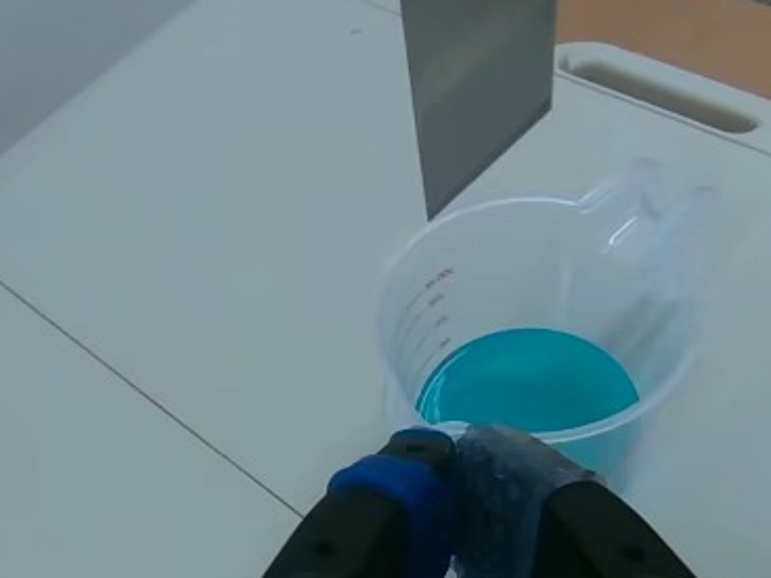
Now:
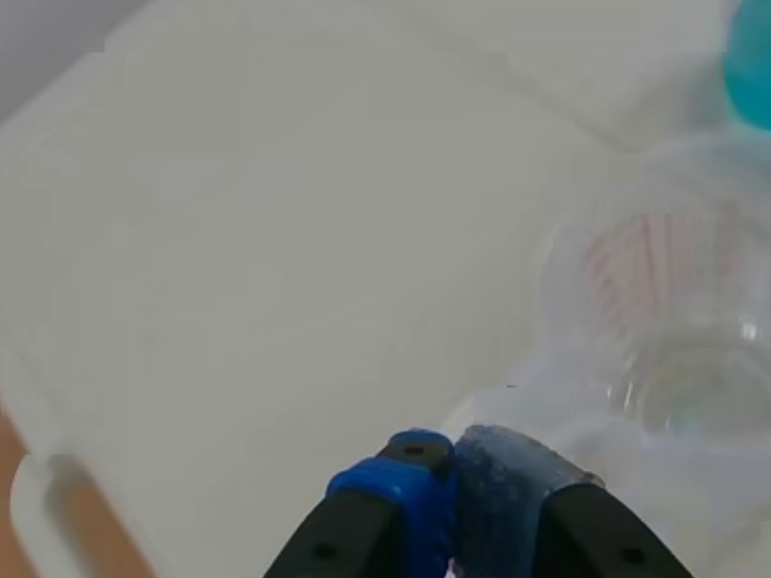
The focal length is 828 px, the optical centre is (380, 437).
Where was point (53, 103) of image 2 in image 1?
out of view
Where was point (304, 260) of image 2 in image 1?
out of view
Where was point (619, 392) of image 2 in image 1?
out of view
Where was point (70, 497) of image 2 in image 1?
out of view
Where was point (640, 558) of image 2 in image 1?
on the gripper
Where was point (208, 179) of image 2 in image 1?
out of view
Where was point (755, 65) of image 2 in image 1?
hidden
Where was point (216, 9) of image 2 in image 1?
out of view
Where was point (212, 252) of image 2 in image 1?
out of view
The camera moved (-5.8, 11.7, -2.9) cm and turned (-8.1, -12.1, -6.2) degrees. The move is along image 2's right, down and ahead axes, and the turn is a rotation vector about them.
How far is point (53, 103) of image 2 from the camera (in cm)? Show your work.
Match in image 1: out of view, so can't triangulate
Depth by eye ≈ 46.8 cm
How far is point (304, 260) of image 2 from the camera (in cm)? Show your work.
Match in image 1: out of view, so can't triangulate
Depth by eye ≈ 36.7 cm
